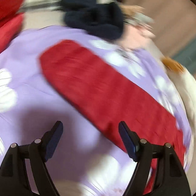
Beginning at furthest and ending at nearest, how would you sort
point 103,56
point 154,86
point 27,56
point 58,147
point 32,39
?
point 154,86 → point 103,56 → point 32,39 → point 27,56 → point 58,147

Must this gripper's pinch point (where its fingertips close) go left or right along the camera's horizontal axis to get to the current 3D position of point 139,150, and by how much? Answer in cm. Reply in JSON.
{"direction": "right", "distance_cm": 4.8}

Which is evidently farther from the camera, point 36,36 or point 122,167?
point 36,36

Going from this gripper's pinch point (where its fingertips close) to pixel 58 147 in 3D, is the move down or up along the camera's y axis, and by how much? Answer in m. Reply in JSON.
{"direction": "down", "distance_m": 0.033}

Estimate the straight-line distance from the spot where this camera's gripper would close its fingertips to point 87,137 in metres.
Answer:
0.03

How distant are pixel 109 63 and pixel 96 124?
0.18 meters

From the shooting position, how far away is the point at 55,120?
0.403 ft

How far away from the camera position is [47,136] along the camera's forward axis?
73 millimetres

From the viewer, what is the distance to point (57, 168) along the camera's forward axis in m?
0.09

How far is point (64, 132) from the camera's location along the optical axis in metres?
0.12

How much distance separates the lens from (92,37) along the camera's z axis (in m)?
0.28

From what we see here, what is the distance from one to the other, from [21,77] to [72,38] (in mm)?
188

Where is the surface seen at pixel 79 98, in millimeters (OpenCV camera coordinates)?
(-29, 1, 144)

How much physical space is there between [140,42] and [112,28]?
205 mm

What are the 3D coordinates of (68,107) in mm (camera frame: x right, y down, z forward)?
(-47, 14, 141)

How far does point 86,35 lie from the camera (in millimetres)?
267

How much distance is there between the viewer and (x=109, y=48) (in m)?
0.29

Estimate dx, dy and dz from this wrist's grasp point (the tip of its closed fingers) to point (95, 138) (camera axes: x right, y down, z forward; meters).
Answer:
(0.006, 0.029, 0.009)

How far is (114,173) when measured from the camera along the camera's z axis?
121mm

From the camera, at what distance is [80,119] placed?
143 mm

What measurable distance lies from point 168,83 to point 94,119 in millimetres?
466

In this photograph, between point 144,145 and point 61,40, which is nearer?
point 144,145

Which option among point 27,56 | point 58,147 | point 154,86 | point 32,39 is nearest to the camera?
point 58,147

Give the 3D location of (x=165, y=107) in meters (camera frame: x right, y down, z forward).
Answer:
(0.292, 0.039, 0.321)

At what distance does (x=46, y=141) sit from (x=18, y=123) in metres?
0.07

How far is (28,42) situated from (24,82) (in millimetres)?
124

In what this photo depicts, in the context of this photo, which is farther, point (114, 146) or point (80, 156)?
point (114, 146)
